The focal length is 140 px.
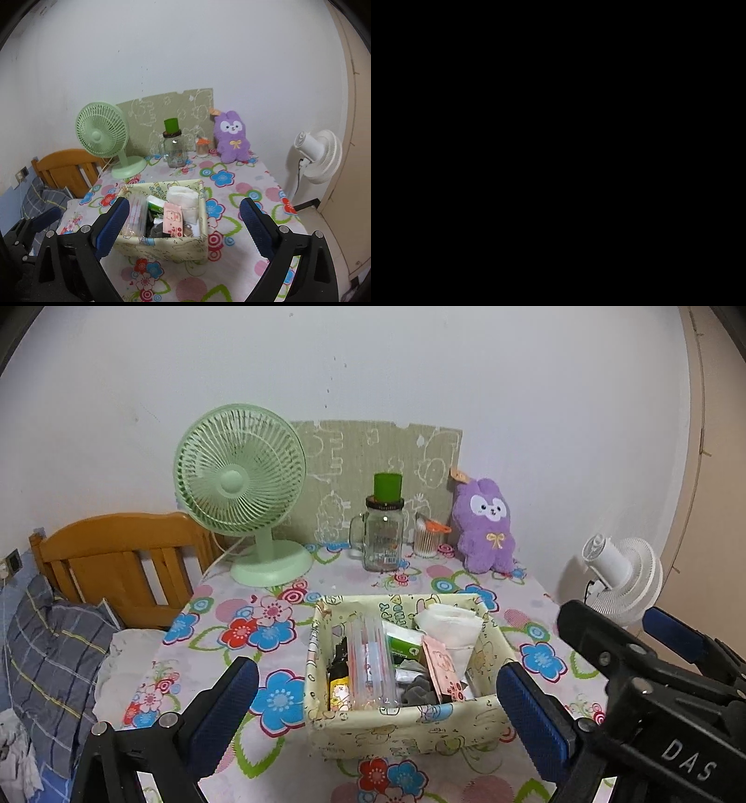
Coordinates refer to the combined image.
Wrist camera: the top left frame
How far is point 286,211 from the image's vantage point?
0.29 meters

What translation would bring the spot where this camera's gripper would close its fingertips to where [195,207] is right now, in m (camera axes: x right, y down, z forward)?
(0.021, 0.066, 0.163)

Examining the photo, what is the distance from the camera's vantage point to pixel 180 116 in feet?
2.02

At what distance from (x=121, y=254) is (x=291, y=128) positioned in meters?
0.90

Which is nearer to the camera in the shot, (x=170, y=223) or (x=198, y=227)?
(x=170, y=223)

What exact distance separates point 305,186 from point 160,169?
108.9 centimetres

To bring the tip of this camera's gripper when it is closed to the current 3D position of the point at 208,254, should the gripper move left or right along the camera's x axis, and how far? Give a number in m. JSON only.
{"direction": "right", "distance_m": 0.049}

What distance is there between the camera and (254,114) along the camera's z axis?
0.59 metres

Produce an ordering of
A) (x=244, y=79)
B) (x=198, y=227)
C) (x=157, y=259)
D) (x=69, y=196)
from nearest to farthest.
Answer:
1. (x=157, y=259)
2. (x=198, y=227)
3. (x=244, y=79)
4. (x=69, y=196)

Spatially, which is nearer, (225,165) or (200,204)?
(200,204)

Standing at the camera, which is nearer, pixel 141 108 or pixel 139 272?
pixel 139 272

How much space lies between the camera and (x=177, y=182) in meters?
0.32

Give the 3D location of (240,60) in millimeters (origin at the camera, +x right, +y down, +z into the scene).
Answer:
(244, -429, 479)

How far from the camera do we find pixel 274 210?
1.000 ft

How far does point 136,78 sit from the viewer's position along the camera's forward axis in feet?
1.75

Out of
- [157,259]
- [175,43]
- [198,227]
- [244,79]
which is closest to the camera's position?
[157,259]

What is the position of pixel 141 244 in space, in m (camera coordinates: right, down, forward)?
(-0.072, 0.145, 0.203)

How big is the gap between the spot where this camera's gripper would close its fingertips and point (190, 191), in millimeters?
167

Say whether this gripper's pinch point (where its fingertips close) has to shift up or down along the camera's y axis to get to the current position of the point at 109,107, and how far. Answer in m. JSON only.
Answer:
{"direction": "up", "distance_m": 0.203}

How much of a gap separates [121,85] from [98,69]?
0.17 m

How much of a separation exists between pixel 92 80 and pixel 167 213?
2.278 feet

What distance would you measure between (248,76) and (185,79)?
287 millimetres

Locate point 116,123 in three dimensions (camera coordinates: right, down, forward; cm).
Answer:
(-22.3, -11.5, 41.7)

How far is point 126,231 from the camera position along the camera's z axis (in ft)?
0.80

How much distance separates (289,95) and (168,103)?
2.011 feet

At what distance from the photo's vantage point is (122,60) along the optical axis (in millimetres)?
483

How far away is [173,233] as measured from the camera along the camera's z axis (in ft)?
0.80
